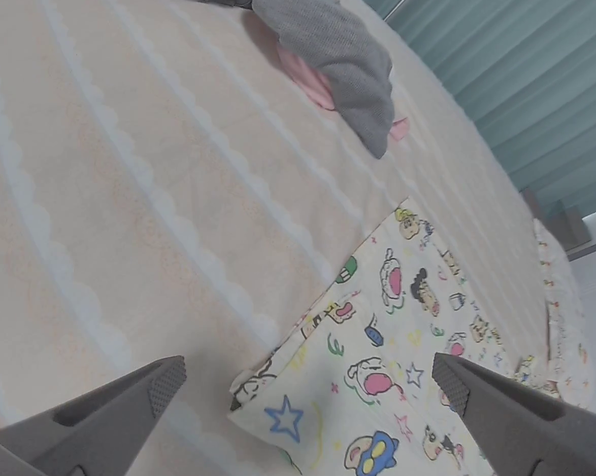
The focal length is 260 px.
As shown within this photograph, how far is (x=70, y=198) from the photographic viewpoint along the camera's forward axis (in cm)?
13.6

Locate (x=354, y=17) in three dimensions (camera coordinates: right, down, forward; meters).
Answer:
(0.069, -0.279, 0.267)

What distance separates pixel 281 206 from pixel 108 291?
0.481ft

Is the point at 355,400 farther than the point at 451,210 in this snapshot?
No

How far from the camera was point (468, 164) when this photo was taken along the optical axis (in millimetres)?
630

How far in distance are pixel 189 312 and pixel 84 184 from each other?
0.110 metres

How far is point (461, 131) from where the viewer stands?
75.2cm

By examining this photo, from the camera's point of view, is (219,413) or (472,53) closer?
(219,413)

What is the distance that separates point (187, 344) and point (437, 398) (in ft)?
0.863

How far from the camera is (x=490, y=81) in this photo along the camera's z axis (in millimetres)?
1022

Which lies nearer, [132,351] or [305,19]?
[132,351]

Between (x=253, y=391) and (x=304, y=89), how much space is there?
34.2 centimetres

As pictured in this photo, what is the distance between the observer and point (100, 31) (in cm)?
18.7

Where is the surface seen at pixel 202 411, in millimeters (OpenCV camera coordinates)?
(-57, 103, 135)

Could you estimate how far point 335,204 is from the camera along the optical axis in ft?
0.866

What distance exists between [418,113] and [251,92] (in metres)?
0.449

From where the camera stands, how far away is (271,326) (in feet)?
0.589

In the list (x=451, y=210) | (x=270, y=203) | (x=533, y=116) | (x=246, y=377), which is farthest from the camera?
(x=533, y=116)

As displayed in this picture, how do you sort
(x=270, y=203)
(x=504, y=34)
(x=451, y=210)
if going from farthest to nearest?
(x=504, y=34) > (x=451, y=210) > (x=270, y=203)

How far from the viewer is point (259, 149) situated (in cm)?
24.0

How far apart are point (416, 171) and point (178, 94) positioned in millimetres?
359

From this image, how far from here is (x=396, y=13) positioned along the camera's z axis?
1037mm

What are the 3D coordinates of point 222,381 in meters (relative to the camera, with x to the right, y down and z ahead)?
(-0.047, 0.089, 0.148)
